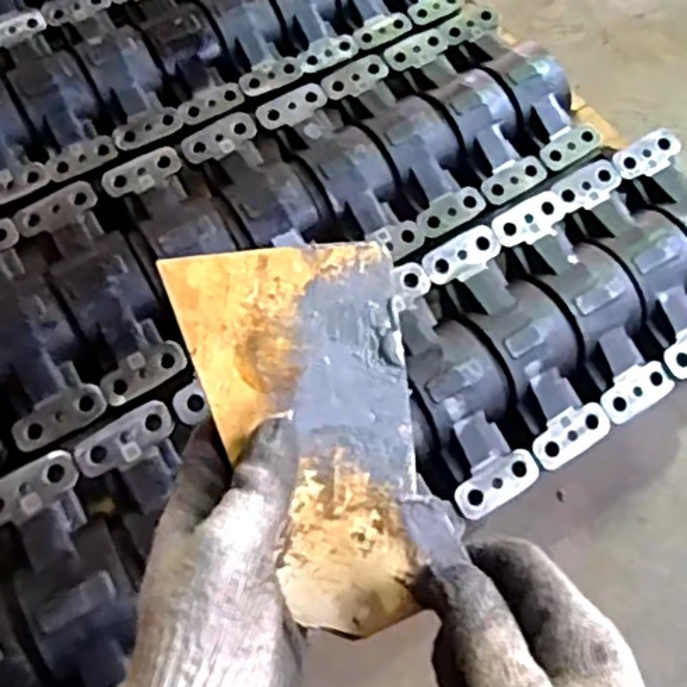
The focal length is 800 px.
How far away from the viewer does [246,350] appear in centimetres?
38.8

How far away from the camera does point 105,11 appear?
96.0cm

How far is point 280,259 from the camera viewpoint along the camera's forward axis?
0.392 metres

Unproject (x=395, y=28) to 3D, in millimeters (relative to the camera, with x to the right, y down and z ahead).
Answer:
(67, -407, 992)

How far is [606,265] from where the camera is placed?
0.758m

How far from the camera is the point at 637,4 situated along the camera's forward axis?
119.8 cm

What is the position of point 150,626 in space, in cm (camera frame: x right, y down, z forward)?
(-7.7, 11.2, 33.8)

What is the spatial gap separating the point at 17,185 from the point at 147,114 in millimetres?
168

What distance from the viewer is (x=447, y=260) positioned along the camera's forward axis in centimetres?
75.3

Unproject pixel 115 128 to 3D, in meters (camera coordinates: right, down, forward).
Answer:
(-0.269, -0.255, 0.925)

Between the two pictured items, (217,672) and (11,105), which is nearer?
(217,672)

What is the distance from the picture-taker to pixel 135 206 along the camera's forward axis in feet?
2.673

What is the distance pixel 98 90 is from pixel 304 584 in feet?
2.392

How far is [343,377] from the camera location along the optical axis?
0.389 meters

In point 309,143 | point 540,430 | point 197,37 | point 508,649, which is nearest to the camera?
point 508,649

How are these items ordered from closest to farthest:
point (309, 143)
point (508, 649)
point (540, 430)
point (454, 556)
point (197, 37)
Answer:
point (508, 649) < point (454, 556) < point (540, 430) < point (309, 143) < point (197, 37)

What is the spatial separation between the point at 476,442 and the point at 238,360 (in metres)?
0.385

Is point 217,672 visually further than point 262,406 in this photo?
No

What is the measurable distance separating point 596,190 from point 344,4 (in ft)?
1.418

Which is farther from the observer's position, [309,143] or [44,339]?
[309,143]

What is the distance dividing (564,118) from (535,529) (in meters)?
0.455

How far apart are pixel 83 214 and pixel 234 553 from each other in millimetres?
569

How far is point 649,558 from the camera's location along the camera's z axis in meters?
0.818
